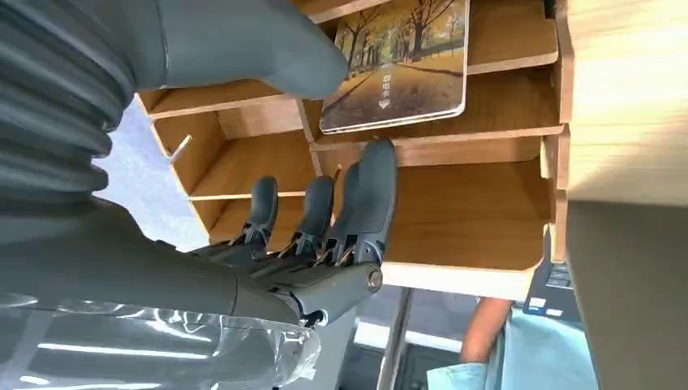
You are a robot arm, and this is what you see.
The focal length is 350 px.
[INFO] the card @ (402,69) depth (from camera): 0.130m
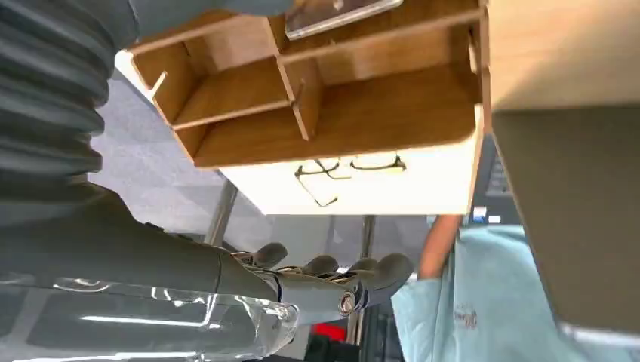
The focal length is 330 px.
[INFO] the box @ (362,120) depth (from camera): 0.204m
